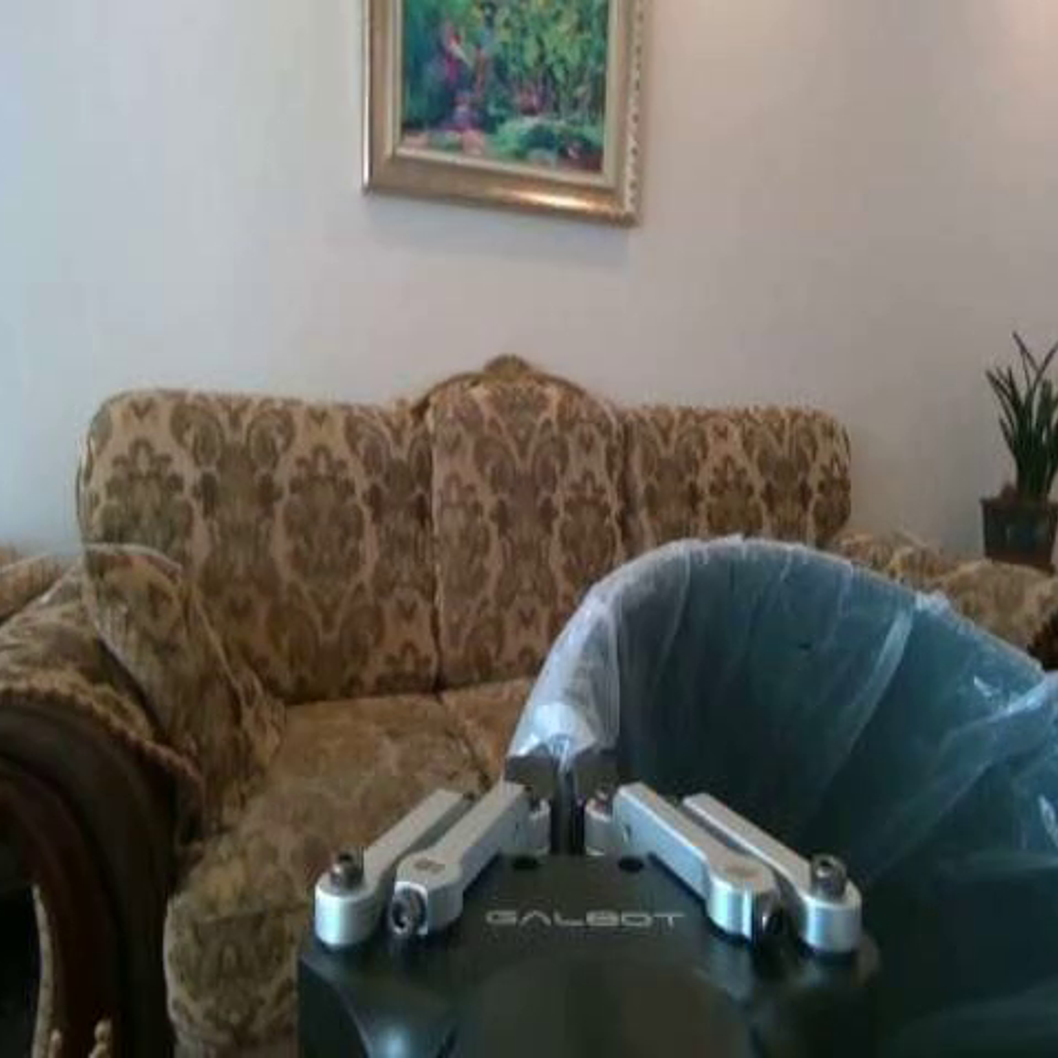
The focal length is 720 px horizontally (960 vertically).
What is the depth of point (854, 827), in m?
0.308
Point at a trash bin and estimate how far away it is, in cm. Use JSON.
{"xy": [1037, 869], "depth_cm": 26.7}
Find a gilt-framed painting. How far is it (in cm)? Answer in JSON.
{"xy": [499, 100], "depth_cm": 198.1}
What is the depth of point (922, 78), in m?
2.525
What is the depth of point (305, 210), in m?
1.845
